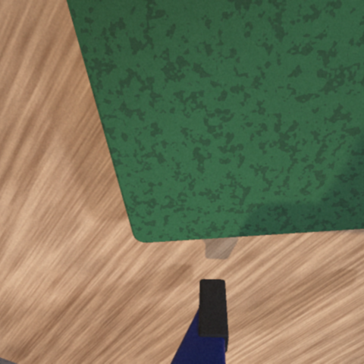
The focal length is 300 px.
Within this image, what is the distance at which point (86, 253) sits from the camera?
0.14m

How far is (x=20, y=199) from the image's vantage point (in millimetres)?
123

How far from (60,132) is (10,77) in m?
0.02

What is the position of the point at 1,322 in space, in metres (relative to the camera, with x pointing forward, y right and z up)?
(0.166, -0.094, -0.074)

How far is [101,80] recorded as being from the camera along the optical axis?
2.64 inches

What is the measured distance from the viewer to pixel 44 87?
10.0 centimetres

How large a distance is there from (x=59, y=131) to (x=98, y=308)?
9.4 cm

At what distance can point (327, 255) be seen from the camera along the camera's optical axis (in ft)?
0.41

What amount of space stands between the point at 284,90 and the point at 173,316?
0.424 ft

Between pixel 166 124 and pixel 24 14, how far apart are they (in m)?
0.06

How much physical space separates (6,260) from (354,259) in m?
0.15

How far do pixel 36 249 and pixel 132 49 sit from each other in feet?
0.35

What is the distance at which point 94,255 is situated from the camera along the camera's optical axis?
13.6 cm

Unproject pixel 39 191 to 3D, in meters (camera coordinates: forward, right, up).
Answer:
(0.121, -0.055, -0.004)

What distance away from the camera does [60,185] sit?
11.9 centimetres

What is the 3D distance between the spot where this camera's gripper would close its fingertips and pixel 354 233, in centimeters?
3.1

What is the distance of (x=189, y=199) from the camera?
8.1cm

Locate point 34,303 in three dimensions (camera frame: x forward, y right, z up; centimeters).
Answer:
(15.6, -7.3, -6.0)

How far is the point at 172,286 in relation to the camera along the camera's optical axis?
143 millimetres
